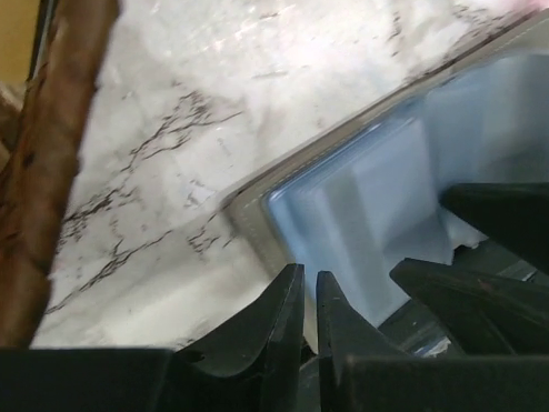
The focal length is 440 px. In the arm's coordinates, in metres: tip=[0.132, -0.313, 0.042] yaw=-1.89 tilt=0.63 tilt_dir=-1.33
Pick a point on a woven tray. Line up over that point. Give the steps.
Woven tray: at (5, 126)
Going straight down, the gripper lands at: (276, 247)
Gap right in the picture: about -0.068 m
Gap up in the picture: about 0.060 m
Picture right, in the arm's axes = (cos(yaw), sin(yaw)) = (cos(-1.89), sin(-1.89)) = (-0.314, -0.949)
Picture up, in the arm's axes = (-sin(yaw), cos(yaw)) = (0.949, -0.314)
Move = gap right * picture right + gap up * picture up = -0.068 * (-0.314, -0.949) + 0.060 * (0.949, -0.314) = (0.078, 0.046) m
Goal = tip + move = (0.132, -0.313) + (0.078, 0.046) = (0.210, -0.267) m
Length of the move = sqrt(0.078^2 + 0.046^2) = 0.091 m
Lined up before the move (within 0.02 m)? 0.091 >= 0.02, so no
